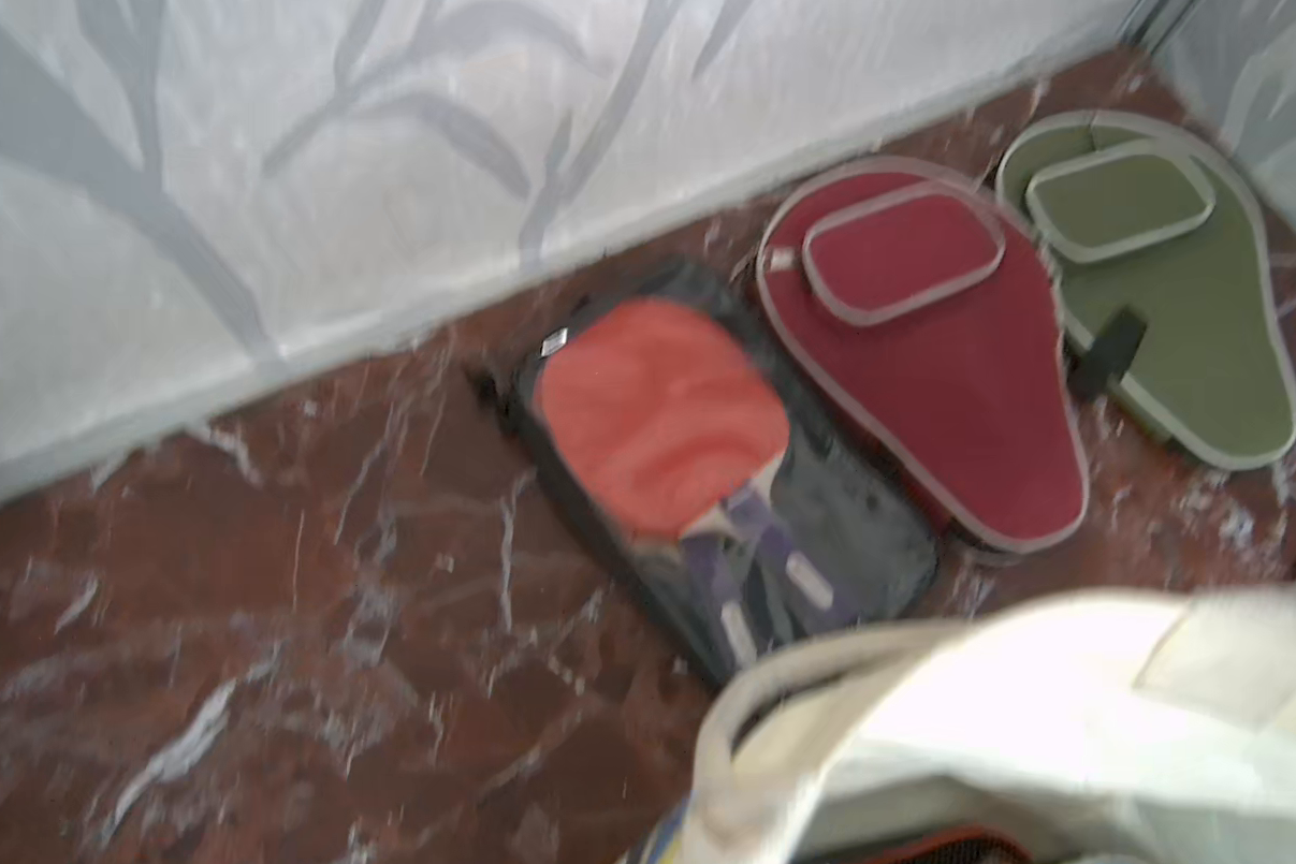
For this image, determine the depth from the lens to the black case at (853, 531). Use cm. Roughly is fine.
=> about 45 cm
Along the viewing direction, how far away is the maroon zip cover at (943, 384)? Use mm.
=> about 475 mm
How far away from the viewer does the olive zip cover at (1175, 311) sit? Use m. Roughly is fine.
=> about 0.53 m
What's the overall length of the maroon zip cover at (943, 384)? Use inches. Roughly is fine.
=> about 11 in
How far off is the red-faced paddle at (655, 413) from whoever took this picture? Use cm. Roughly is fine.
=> about 47 cm
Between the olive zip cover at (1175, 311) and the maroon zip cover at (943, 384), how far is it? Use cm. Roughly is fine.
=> about 21 cm
